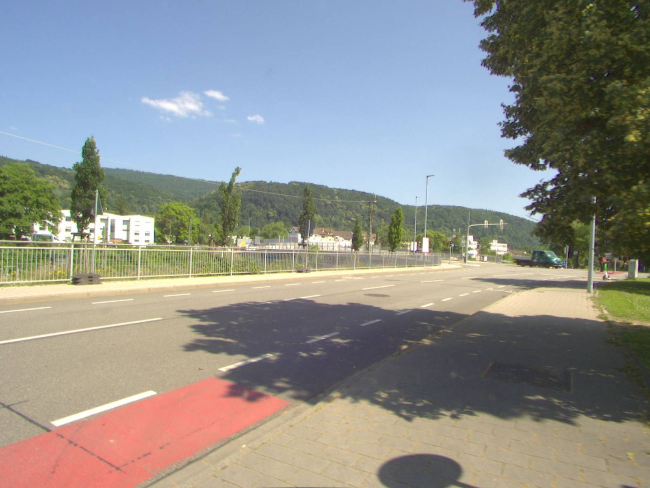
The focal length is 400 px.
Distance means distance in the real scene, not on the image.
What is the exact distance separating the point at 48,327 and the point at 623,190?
7.78 metres

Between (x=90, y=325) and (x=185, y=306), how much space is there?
291cm

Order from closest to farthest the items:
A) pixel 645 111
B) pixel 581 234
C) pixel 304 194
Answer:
1. pixel 645 111
2. pixel 581 234
3. pixel 304 194

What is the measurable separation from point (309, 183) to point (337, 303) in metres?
16.4

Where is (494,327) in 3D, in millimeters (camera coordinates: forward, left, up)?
(7998, -3324, -1590)

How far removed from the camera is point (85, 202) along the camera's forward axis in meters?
14.3

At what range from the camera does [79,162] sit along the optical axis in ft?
47.9

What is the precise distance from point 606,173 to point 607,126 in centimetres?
51

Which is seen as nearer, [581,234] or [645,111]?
[645,111]

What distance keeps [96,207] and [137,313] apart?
260 inches

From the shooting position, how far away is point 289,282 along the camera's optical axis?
17.6m

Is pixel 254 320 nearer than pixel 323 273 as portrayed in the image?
Yes

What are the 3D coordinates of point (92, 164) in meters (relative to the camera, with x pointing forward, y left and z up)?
(14.59, 8.74, 2.88)

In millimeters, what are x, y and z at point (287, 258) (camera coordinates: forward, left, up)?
(26397, 2530, -889)

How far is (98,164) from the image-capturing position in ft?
48.0

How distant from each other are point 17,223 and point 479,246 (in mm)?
85914

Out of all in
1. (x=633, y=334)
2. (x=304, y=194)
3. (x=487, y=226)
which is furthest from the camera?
(x=487, y=226)

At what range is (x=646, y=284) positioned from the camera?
23.3 m

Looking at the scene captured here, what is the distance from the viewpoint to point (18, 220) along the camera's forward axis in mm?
72383

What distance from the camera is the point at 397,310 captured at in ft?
34.6

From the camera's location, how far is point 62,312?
25.4ft

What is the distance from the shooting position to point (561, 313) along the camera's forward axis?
34.1ft

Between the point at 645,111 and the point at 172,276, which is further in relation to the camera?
the point at 172,276
